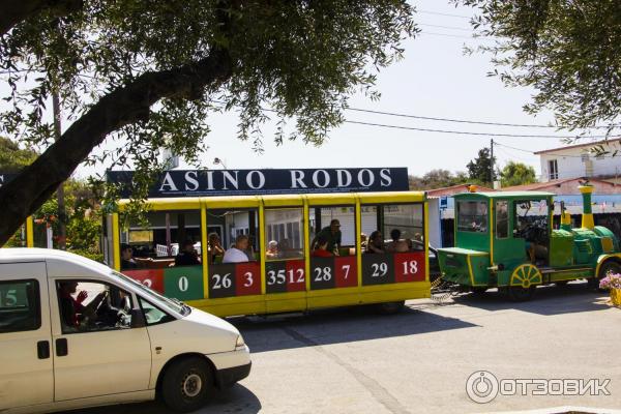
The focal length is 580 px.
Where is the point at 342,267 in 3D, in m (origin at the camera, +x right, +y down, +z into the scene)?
(0.64, 1.22, 11.69)

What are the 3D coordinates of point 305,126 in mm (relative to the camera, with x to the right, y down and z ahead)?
(-52, -887, 6406)

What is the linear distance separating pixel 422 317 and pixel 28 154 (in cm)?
841

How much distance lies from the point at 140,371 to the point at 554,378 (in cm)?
510

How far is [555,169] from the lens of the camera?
5234 cm

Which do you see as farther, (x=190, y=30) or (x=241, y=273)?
(x=241, y=273)

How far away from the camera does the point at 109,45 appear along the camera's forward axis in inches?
230

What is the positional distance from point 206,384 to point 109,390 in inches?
42.8

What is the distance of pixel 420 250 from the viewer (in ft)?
40.4

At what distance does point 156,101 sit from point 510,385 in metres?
5.54

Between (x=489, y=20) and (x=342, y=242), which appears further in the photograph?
(x=342, y=242)

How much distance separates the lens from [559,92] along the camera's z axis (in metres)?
5.35

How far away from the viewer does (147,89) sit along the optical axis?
3.95m

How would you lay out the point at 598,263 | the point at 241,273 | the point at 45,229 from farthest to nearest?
the point at 45,229
the point at 598,263
the point at 241,273

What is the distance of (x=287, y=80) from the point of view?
571 cm

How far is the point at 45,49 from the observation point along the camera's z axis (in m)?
5.38

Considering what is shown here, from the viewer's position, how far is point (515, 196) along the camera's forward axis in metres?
13.6

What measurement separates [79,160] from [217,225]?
757cm

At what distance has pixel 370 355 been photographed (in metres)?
8.93

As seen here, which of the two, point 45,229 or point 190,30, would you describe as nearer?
point 190,30

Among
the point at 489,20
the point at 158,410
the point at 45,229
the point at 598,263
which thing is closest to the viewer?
the point at 489,20

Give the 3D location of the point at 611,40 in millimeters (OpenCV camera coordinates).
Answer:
(2387, -1319, 4598)

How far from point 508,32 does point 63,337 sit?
5365 millimetres
